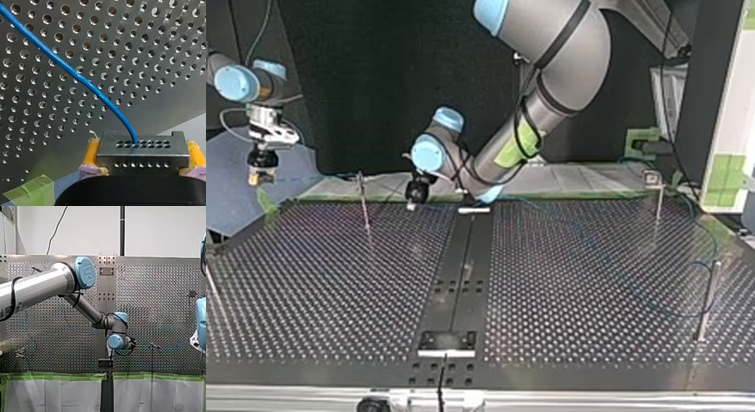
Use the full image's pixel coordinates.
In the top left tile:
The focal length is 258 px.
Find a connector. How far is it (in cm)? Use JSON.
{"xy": [141, 148], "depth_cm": 11.6}
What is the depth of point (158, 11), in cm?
26.9
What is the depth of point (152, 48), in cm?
29.1
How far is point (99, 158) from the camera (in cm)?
11.3
